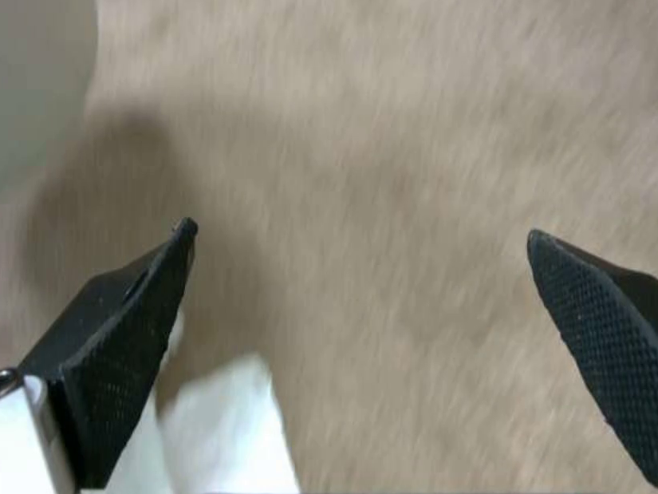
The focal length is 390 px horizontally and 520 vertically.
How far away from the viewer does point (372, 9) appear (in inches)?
16.00

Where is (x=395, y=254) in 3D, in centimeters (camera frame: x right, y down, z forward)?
(5.5, 0.5, 32.0)

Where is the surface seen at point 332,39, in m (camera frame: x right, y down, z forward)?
(0.003, -0.156, 0.393)

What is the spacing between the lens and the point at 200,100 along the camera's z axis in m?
0.37

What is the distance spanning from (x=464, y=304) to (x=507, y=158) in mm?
105

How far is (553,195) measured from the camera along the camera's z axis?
1.054 feet

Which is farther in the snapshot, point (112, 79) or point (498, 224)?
point (112, 79)

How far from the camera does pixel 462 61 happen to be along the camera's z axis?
36.2 centimetres

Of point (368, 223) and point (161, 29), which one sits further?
point (161, 29)

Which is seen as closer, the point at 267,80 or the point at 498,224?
the point at 498,224

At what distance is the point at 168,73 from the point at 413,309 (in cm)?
29.6

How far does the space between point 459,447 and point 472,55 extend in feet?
0.86

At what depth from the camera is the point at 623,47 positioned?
0.38 metres

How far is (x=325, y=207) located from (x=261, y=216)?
0.191 ft

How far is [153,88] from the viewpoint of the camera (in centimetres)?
38.6

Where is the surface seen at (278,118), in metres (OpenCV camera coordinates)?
(-0.046, -0.087, 0.356)

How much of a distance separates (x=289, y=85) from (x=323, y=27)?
0.07 meters

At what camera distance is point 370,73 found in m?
0.37

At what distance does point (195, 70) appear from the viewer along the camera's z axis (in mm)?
394

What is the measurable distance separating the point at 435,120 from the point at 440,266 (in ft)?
0.32

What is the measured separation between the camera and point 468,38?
374 mm
